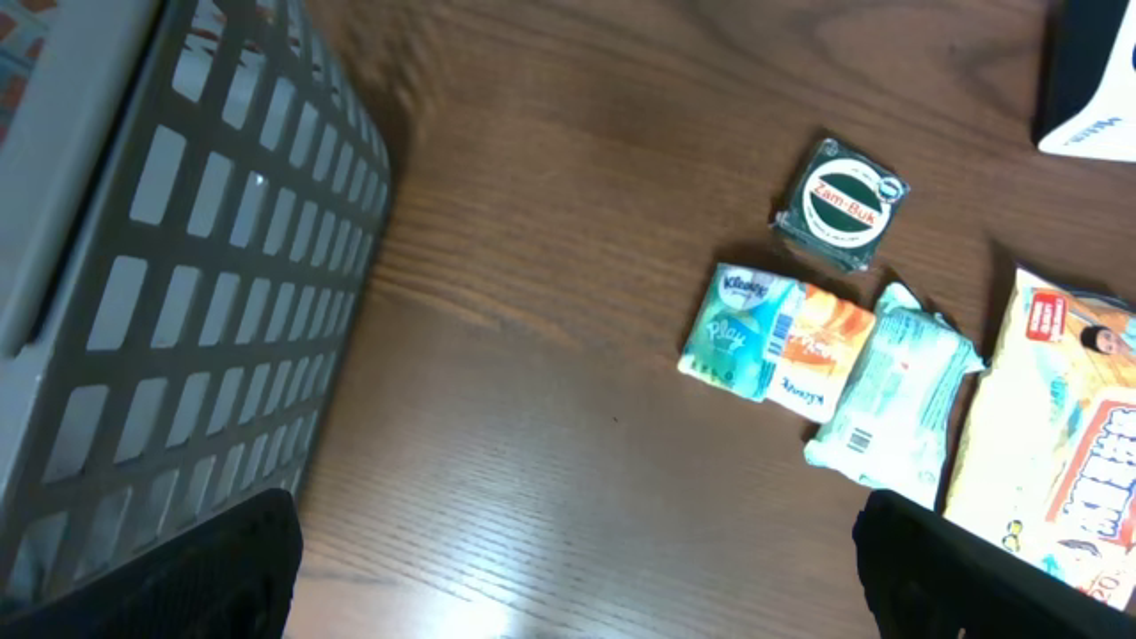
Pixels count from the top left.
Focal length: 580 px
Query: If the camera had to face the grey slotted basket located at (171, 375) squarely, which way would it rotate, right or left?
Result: Left.
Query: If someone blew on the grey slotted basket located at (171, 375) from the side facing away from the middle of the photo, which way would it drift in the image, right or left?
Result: Right.
